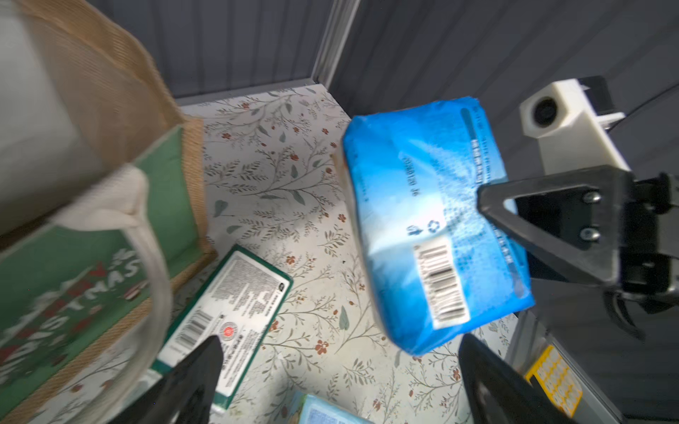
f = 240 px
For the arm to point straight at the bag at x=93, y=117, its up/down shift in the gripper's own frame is 2.5 in up.
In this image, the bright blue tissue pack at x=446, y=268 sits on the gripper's right.
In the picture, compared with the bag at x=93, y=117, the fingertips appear lower.
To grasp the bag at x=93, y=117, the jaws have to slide left.
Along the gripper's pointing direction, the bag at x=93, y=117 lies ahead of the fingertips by 6.4 in.
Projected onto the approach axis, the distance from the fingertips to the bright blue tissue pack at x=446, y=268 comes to 1.7 in.
